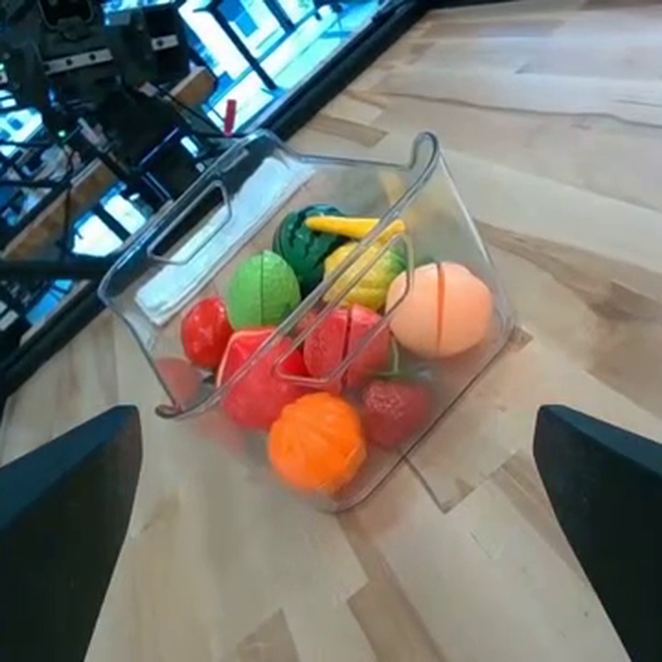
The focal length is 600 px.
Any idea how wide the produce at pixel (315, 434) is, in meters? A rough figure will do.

Maybe 0.05 m.

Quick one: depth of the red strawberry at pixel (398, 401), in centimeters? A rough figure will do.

It's about 29 cm away.

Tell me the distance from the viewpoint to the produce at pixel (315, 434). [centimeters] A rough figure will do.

About 28 cm from the camera.

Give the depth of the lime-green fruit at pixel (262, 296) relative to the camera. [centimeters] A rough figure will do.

I'd estimate 37 cm.

